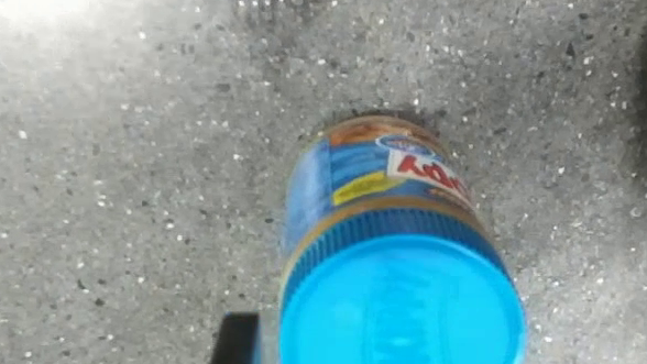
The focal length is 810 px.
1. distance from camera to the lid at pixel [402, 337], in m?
Maybe 0.22 metres.
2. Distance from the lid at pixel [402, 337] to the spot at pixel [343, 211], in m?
Straight line: 0.04 metres.
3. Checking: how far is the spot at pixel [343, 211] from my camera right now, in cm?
It's 24 centimetres away.
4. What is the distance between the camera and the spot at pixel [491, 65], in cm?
Depth: 33 centimetres.
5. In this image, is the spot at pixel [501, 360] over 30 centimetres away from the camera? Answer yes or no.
no
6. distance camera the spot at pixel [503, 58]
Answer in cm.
33 centimetres, roughly.
